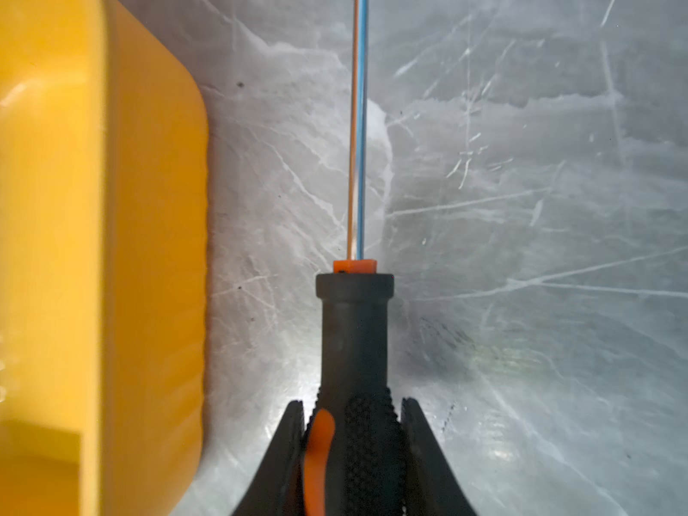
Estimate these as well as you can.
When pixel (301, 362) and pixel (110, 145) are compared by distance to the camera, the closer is pixel (110, 145).
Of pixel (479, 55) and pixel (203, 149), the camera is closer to pixel (479, 55).
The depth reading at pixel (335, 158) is 5 inches.
